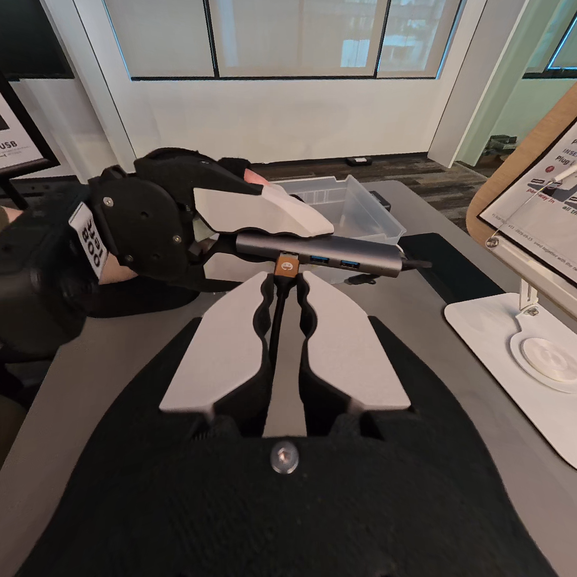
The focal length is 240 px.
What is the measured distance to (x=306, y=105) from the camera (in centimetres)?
241.4

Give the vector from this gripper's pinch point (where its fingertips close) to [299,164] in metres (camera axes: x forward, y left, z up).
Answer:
(2.667, -0.125, 1.430)

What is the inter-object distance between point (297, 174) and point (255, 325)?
280.5 centimetres

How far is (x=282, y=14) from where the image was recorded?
78.69 inches

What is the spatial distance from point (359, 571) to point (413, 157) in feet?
12.487

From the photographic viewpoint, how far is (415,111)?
268.1 centimetres

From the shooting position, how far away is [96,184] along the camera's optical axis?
0.142m

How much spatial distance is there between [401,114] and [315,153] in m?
1.020

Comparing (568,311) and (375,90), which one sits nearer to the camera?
(568,311)

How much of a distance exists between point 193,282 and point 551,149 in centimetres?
37.6

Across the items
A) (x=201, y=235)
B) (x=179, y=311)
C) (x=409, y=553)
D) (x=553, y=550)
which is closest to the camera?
(x=409, y=553)

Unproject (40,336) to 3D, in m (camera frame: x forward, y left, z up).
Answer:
(0.101, 0.104, -0.020)

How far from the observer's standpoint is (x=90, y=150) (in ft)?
6.839

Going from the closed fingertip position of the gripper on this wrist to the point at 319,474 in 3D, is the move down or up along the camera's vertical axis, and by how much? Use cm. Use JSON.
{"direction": "down", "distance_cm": 4.3}

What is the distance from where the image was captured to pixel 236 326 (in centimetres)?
9.0

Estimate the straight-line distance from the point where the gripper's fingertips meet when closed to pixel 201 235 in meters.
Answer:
0.082

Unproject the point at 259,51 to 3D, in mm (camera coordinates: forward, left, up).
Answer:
(2117, 251, 2072)

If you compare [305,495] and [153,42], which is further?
[153,42]

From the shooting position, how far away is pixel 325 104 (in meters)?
2.447

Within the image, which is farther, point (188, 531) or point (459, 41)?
point (459, 41)

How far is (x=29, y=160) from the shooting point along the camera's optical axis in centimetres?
62.2

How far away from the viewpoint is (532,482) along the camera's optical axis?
23.7 centimetres

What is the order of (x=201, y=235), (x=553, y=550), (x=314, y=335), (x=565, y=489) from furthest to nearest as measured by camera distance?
(x=565, y=489) > (x=553, y=550) > (x=201, y=235) > (x=314, y=335)

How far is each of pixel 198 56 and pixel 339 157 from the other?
1.630m

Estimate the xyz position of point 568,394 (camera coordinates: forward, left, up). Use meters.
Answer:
(0.292, -0.338, -0.128)

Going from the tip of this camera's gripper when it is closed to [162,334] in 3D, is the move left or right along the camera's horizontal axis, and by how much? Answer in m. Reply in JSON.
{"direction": "left", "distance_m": 0.179}

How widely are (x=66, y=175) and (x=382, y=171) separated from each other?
10.547 ft
